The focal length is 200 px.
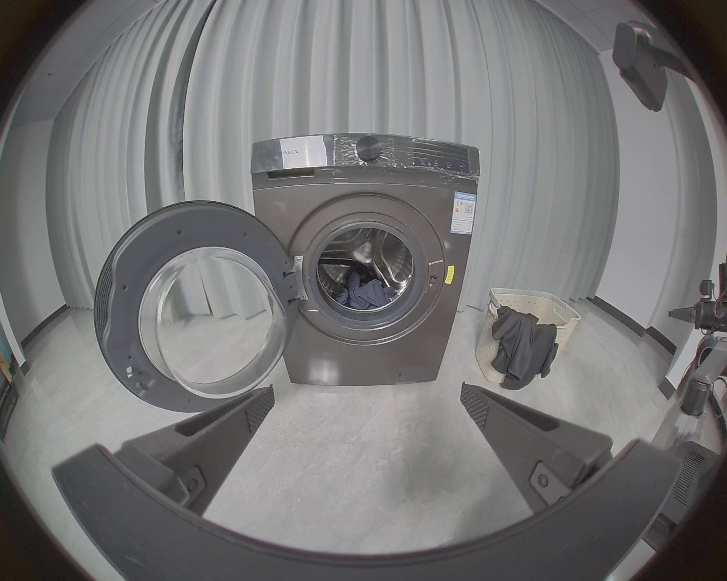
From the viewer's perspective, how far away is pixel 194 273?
998 mm

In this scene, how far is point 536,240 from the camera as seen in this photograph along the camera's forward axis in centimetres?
108.1

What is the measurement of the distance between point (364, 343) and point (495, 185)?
1.16m

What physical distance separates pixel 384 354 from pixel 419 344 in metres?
0.13

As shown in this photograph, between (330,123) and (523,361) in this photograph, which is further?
(330,123)

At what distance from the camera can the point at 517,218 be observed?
1.03 meters

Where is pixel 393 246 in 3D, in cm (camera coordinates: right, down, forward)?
(12.3, -17.6, 79.1)

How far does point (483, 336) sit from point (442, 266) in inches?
20.05

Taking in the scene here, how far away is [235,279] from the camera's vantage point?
1013 mm

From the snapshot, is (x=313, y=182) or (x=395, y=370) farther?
(x=395, y=370)

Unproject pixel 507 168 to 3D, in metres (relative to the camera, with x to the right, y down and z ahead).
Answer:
(0.838, -0.709, 0.867)

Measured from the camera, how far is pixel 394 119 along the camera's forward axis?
2.613 feet

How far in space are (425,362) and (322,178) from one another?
2.231ft

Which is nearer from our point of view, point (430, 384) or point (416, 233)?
point (416, 233)

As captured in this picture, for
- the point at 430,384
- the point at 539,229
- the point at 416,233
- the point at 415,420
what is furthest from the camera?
the point at 539,229

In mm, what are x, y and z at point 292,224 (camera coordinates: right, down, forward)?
(-183, -166, 471)

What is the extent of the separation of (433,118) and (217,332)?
1.71 metres

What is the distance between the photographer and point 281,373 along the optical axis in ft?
2.56

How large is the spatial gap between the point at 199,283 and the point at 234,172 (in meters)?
0.71

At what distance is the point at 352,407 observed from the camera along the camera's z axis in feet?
2.13

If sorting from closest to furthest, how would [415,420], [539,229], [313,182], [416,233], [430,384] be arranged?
[313,182]
[416,233]
[415,420]
[430,384]
[539,229]

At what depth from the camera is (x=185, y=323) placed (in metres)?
1.03

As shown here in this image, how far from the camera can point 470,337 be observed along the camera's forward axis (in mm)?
1019
